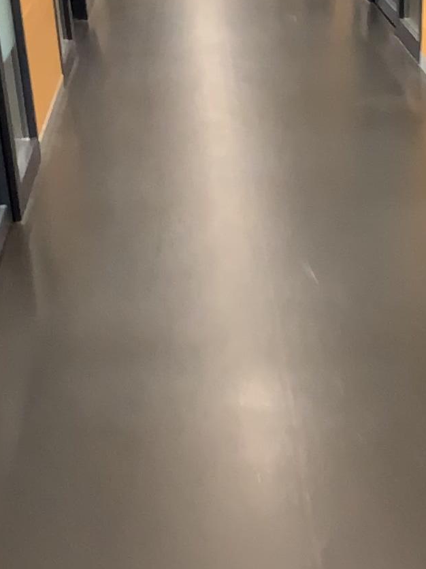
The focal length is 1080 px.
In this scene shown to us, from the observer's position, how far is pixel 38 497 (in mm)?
2439

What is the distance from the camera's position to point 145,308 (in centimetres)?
321

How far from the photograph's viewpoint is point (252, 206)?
386cm

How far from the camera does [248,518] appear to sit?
2.33 metres

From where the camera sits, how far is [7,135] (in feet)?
13.2

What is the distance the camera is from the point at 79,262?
11.6ft

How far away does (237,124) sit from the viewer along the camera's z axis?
4.68m

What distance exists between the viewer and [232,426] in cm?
264

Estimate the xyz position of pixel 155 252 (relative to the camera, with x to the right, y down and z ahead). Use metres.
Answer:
(-0.19, -0.11, 3.56)

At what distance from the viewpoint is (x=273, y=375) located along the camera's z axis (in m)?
2.84
